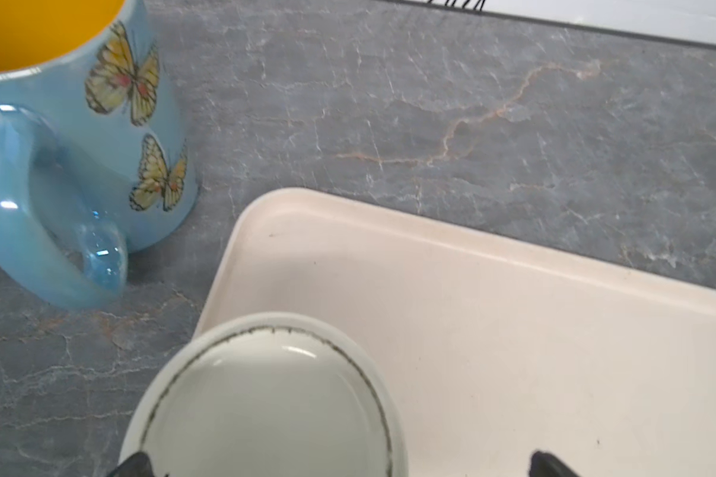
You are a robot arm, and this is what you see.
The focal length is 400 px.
<question>Trimming the image from the top edge downward, which of the mug near [5, 18] or the handle near [12, 151] stays visible longer?
Options: the handle | the mug</question>
<answer>the handle</answer>
<question>With y measured upward from the image's bottom edge, is the y of the handle near [12, 151] greater than the y of the mug near [5, 18]?
Options: no | yes</question>
<answer>no</answer>
<question>Suppose the image is cut down the middle and the two halves trade places. Would the handle near [12, 151] then sit in the right-hand half?
Options: no | yes</question>
<answer>yes</answer>
<question>To extend this photo's scene beyond the gripper, continuing away from the mug near [5, 18], should I add canvas on the left or right edge?
Options: right | left</question>
<answer>right</answer>
<question>If I poke the mug near [5, 18] on its left side, will it slide toward the centre of the photo?
Options: yes | no</question>
<answer>yes</answer>
